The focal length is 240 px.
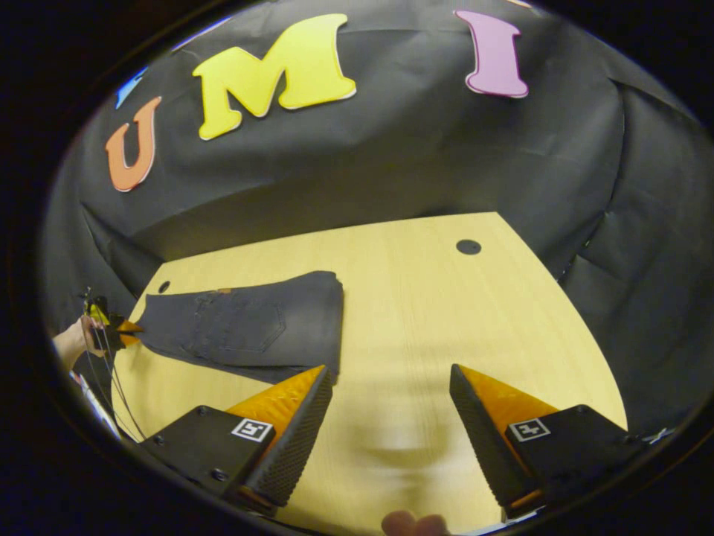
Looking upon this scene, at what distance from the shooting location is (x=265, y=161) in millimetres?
445

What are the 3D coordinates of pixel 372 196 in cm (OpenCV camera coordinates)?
(3.1, -18.6, 52.3)

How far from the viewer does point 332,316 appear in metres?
0.36

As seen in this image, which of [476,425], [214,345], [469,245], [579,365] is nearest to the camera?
[476,425]

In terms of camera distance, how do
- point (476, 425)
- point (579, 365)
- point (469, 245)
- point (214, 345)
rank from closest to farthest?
point (476, 425) → point (579, 365) → point (214, 345) → point (469, 245)

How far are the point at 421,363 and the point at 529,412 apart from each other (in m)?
0.24

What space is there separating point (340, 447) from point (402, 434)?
8.1 centimetres

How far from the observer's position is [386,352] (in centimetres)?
31.9

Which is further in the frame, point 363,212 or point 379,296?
point 363,212

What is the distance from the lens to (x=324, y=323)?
34.5cm

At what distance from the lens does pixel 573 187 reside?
427 millimetres

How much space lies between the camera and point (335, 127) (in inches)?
15.73

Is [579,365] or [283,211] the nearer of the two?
[579,365]

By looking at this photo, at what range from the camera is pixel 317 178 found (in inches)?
19.02

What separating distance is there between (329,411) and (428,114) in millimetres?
601

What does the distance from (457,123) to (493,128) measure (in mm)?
86

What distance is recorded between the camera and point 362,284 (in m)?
0.44

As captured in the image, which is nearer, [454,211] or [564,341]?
[564,341]

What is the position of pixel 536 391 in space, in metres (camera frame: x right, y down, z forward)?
(0.229, 0.188, 0.207)

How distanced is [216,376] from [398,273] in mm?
401

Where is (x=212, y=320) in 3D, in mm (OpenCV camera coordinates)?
(-260, 100, 358)

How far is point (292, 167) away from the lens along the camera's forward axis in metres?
0.46

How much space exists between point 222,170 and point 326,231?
1.058 feet
